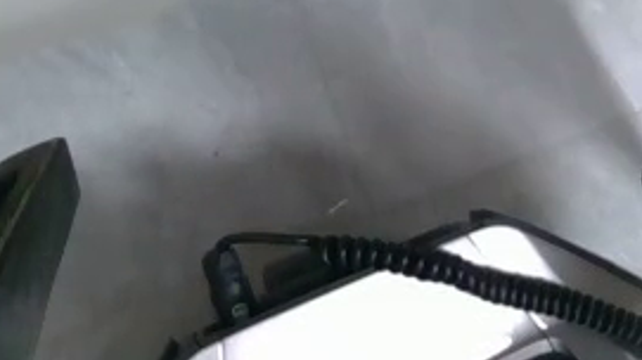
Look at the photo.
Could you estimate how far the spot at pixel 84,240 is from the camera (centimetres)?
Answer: 68.0 centimetres
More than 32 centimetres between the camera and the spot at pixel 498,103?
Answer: yes
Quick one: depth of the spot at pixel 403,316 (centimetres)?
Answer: 49.4 centimetres
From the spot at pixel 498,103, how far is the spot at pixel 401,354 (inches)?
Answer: 14.5 inches
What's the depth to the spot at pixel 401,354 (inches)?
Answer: 19.6 inches
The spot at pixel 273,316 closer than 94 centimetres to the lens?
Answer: yes
